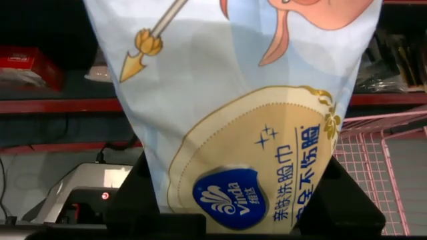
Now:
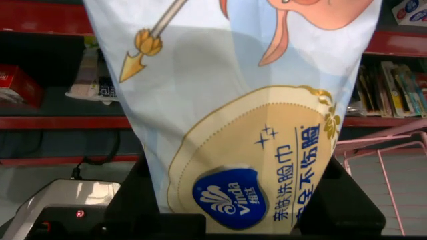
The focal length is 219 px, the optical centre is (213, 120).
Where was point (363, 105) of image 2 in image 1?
[403, 80]
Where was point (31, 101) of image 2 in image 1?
[53, 84]
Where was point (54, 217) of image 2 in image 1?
[81, 199]
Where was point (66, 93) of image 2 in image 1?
[85, 76]
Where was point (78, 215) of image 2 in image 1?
[103, 197]
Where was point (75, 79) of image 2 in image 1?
[93, 61]
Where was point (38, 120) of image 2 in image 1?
[60, 103]
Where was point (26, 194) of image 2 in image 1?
[56, 177]
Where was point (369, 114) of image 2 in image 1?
[411, 89]
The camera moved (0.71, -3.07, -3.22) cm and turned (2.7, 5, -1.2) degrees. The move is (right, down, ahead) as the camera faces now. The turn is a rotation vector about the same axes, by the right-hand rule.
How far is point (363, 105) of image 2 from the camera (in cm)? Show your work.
Match in image 1: (403, 80)
Lens distortion: small
Without the rotation = (403, 80) rotated by (-2.7, -5, 1.2) degrees = (371, 96)
Shift in y = 96 - 105 = -9 px, too small to triangulate
Estimated depth ≈ 81.9 cm
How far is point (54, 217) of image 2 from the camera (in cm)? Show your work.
Match in image 1: (81, 199)
Lens distortion: small
Without the rotation = (81, 199) rotated by (-2.7, -5, 1.2) degrees = (49, 213)
Shift in x = 49 - 54 = -5 px, too small to triangulate
Estimated depth ≈ 82.3 cm
